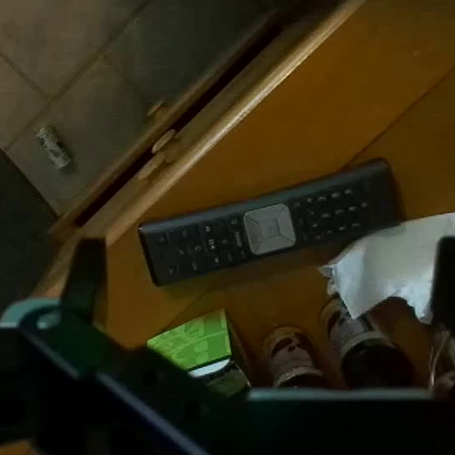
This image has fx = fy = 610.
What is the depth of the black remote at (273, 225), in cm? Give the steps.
Physical size ≈ 18.9 cm
Endpoints: (146, 260), (396, 192)
Size in pixels = √((396 − 146)² + (260 − 192)²) = 259 px
Distance from the camera = focal length × physical size ÷ size in pixels = 610 × 18.9 ÷ 259 = 44.5 cm
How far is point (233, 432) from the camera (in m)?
0.079
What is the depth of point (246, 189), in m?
0.465
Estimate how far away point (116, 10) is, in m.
1.231
